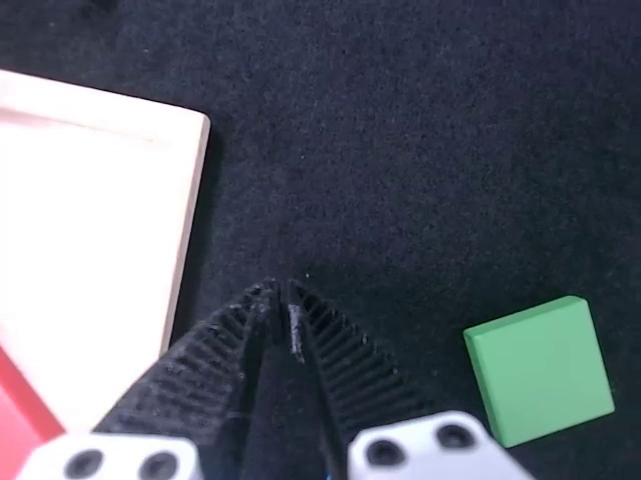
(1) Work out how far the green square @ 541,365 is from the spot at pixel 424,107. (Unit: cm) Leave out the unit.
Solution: 8.2
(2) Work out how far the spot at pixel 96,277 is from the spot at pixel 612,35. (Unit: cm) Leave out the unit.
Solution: 17.2
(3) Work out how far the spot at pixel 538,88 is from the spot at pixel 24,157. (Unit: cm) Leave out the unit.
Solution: 15.2
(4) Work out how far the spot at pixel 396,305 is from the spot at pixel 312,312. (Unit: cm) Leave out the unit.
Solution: 3.3
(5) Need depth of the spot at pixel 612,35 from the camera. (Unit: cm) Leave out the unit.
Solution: 14.0
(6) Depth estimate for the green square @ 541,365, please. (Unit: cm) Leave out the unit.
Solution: 13.1
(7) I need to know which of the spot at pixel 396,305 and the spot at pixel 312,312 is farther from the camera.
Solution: spot at pixel 396,305
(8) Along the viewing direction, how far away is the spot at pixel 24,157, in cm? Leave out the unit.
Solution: 12.9
